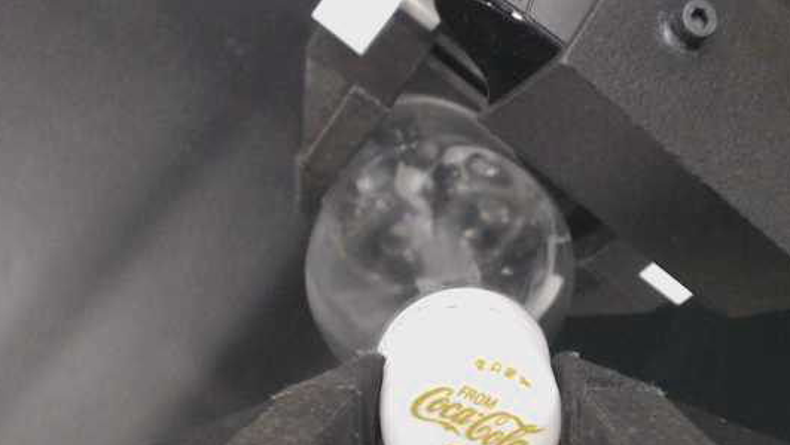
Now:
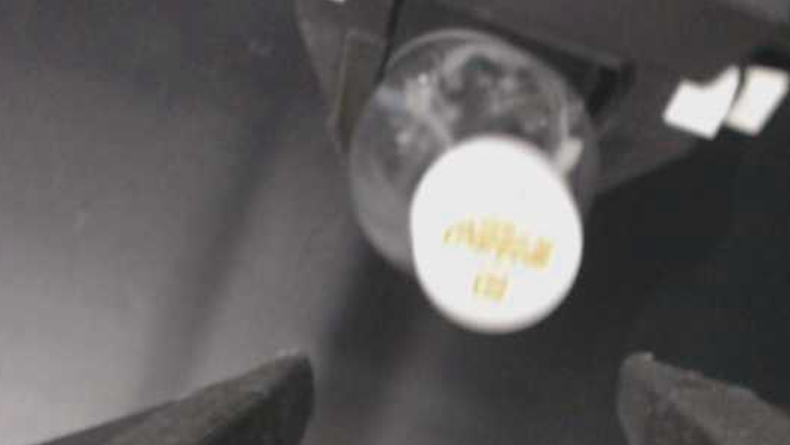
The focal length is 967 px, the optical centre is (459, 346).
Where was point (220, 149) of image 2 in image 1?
[162, 134]
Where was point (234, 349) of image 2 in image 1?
[111, 344]
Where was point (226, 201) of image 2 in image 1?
[151, 190]
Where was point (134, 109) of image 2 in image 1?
[80, 62]
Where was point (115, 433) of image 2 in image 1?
on the gripper
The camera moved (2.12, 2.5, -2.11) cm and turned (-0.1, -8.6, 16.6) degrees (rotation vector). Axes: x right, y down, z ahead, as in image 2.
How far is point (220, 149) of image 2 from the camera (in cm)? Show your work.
In image 1: (162, 134)
Lens distortion: small
With the camera's turn undone = (162, 134) rotated by (0.1, 8.6, -16.6) degrees = (267, 210)
Shift in y = 210 - 149 = 61 px
Pixels from centre = 210 - 346 = -136 px
Depth = (focal length * move down - pixels from centre * move ahead) / shift = (967 * 2.5 - (-136) * (-2.11)) / 61 = (2417.5 - 286.96) / 61 = 2130.54 / 61 = 34.9 cm
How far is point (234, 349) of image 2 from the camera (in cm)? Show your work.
In image 1: (111, 344)
Lens distortion: small
With the camera's turn undone = (111, 344) rotated by (0.1, 8.6, -16.6) degrees = (279, 418)
Shift in y = 418 - 349 = 69 px
Pixels from centre = 418 - 346 = 72 px
Depth = (focal length * move down - pixels from centre * move ahead) / shift = (967 * 2.5 - 72 * (-2.11)) / 69 = (2417.5 - (-151.92)) / 69 = 2569.42 / 69 = 37.2 cm
